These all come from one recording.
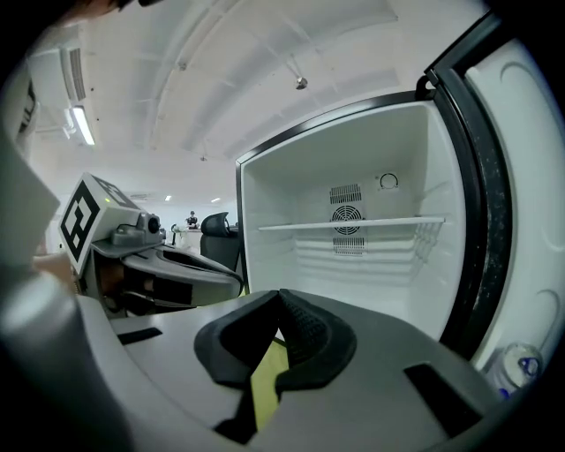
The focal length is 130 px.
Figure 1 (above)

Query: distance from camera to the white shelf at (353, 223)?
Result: About 20.6 cm
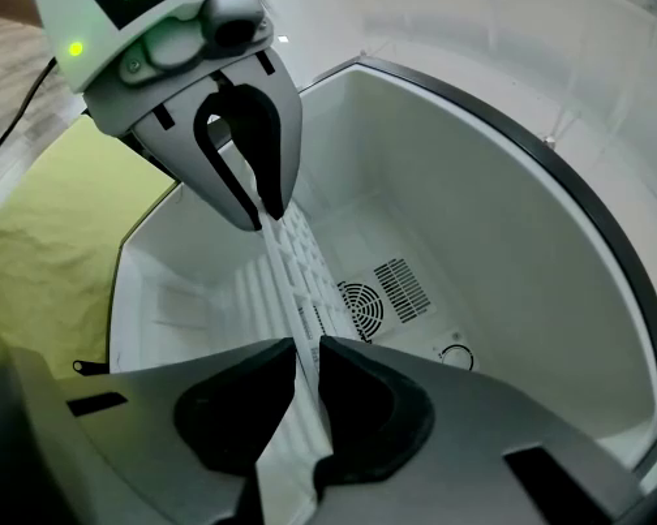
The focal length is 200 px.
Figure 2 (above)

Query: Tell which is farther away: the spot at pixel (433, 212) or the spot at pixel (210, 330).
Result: The spot at pixel (210, 330)
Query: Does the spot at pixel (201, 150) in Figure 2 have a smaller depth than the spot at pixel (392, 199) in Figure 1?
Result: Yes
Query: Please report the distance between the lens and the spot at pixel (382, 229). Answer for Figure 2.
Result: About 31.3 cm
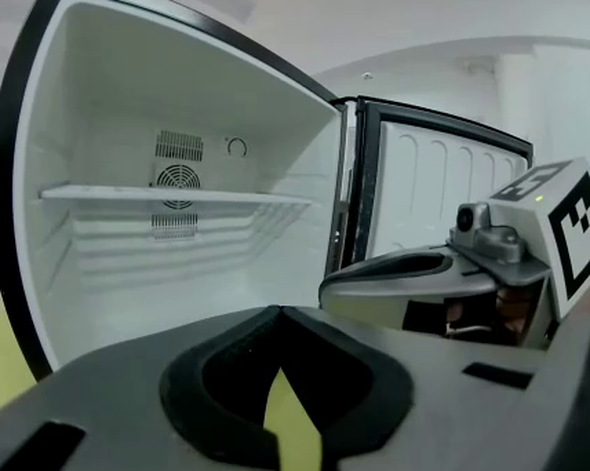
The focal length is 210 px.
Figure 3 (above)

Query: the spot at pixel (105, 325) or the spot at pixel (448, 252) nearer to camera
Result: The spot at pixel (448, 252)
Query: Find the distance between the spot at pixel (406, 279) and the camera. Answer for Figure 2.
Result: About 27.8 cm
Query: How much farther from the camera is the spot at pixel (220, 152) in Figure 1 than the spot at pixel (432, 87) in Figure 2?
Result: 322.7 cm
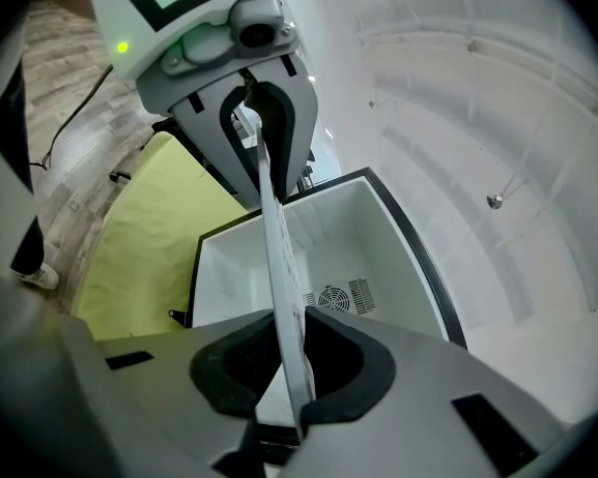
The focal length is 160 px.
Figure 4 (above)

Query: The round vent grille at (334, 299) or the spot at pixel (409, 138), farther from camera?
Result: The spot at pixel (409, 138)
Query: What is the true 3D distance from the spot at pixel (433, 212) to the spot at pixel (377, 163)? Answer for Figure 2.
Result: About 11.8 cm
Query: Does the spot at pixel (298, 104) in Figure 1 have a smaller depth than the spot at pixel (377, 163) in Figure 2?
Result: No
